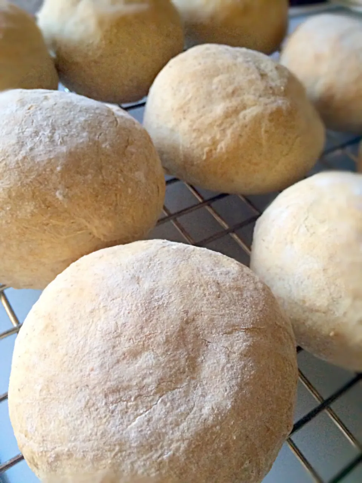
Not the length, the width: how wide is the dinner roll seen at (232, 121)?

around 3.2 inches

